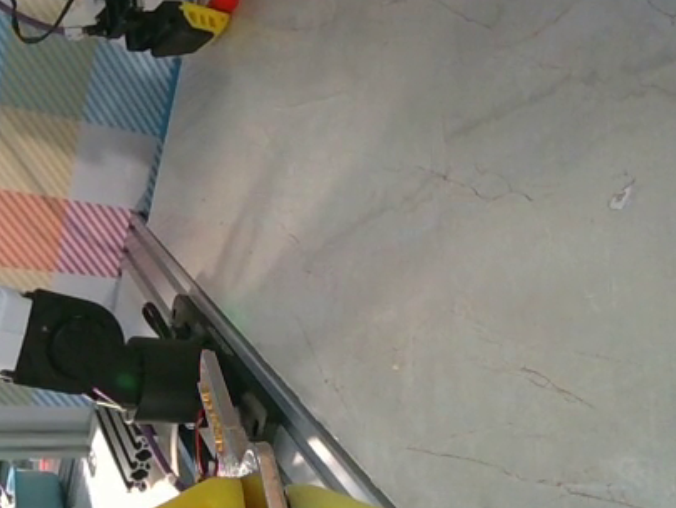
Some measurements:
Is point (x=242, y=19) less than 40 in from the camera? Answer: Yep.
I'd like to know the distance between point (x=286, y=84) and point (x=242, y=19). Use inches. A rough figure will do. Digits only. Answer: 4
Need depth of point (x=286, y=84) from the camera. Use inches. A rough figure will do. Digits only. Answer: 18
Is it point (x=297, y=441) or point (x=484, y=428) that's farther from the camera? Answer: point (x=297, y=441)
